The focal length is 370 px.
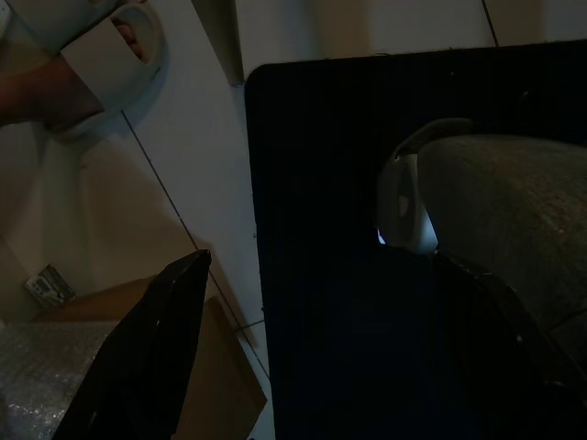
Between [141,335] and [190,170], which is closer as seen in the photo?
[141,335]

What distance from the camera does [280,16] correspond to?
1.822ft

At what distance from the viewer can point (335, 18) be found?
0.551 m

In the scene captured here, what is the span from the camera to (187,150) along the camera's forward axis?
649mm

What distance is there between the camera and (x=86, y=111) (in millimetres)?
601

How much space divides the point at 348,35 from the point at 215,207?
1.200ft

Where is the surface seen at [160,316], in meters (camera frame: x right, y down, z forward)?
(-0.028, 0.020, 0.074)

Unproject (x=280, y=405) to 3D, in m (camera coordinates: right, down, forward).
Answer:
(-0.035, 0.413, 0.808)

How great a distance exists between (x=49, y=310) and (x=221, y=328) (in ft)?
1.203

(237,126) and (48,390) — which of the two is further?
(237,126)

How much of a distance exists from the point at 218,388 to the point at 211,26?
544 mm

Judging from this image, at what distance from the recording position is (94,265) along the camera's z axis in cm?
73.4

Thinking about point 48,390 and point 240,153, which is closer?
point 48,390

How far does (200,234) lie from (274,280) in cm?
16.8

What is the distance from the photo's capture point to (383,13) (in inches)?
21.30

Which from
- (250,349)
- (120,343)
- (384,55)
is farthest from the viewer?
(250,349)

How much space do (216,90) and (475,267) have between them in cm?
59.3

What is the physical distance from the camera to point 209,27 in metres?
0.332

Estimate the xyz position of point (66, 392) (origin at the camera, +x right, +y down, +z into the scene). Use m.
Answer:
(-0.260, 0.196, 0.410)

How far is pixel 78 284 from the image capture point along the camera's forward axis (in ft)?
2.449

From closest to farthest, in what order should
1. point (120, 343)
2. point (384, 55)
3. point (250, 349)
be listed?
point (120, 343)
point (384, 55)
point (250, 349)

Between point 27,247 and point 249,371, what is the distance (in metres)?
0.513

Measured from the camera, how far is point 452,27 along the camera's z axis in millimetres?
538
